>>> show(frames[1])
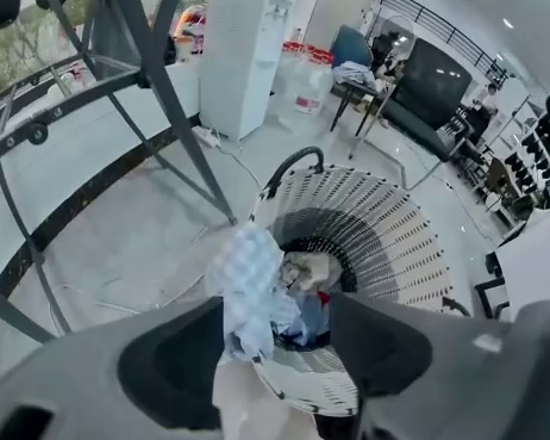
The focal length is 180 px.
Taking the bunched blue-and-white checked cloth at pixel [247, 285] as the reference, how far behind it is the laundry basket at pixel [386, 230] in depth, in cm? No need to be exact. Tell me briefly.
Roughly 24 cm farther from the camera.

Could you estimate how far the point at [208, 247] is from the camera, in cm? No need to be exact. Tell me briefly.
59 cm, roughly.

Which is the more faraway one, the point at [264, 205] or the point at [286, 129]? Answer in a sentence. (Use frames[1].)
The point at [286, 129] is further.

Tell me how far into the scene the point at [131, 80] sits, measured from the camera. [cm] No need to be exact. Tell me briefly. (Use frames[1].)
Approximately 13 cm.

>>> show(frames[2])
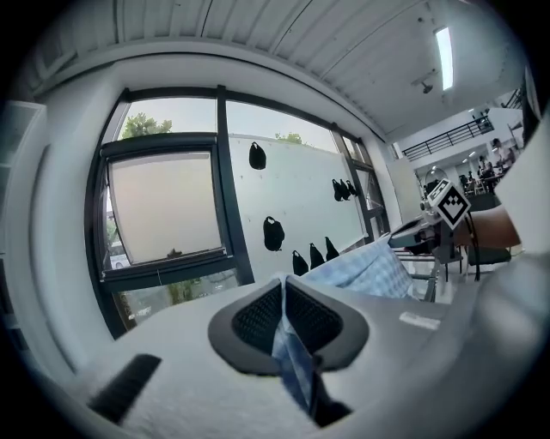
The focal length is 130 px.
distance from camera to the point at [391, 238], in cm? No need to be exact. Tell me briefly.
About 23 cm from the camera.

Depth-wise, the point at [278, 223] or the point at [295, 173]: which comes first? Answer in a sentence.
It's the point at [278, 223].

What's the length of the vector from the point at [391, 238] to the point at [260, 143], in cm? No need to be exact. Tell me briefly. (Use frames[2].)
Estimated: 113 cm.

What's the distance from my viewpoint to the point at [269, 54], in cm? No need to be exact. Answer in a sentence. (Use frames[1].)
That's 64 cm.

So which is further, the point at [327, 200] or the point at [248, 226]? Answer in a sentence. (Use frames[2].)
The point at [327, 200] sits farther back.

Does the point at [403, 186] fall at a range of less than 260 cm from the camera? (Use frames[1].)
yes

